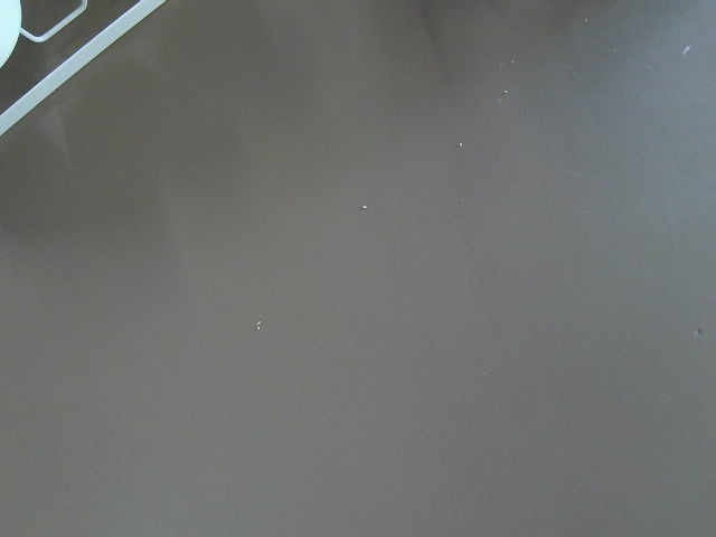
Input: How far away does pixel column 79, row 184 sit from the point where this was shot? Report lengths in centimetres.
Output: 34.8
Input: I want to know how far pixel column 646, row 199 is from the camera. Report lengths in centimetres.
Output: 35.1
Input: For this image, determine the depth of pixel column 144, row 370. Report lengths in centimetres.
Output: 34.4
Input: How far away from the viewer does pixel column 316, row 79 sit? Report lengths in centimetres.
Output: 35.5
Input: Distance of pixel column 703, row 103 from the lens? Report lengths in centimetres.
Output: 35.7
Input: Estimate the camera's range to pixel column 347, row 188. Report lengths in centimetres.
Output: 35.2
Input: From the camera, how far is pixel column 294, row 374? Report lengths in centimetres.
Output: 34.6
